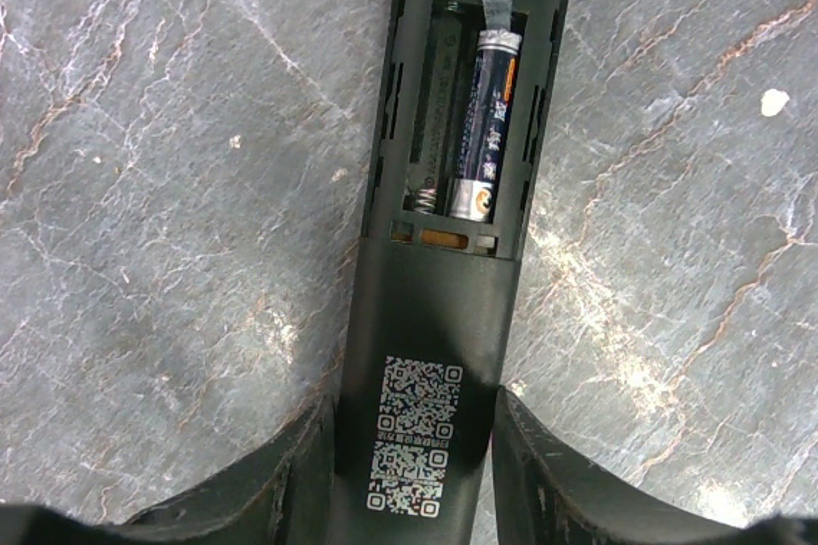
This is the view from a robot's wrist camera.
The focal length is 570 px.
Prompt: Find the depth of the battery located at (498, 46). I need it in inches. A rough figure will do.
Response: 5 inches

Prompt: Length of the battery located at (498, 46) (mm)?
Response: 41 millimeters

